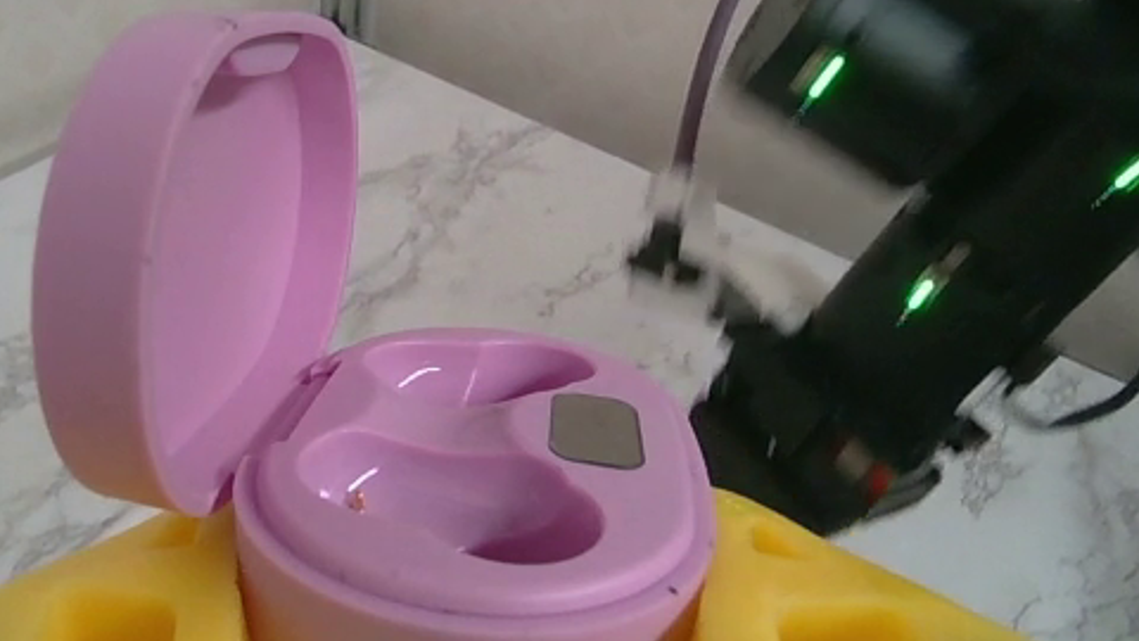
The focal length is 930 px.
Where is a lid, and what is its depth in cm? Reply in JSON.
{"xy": [202, 176], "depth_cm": 10.5}
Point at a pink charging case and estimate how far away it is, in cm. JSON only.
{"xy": [473, 509], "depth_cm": 8.5}
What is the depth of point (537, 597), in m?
0.067
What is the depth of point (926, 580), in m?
0.458
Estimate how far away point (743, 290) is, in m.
0.326
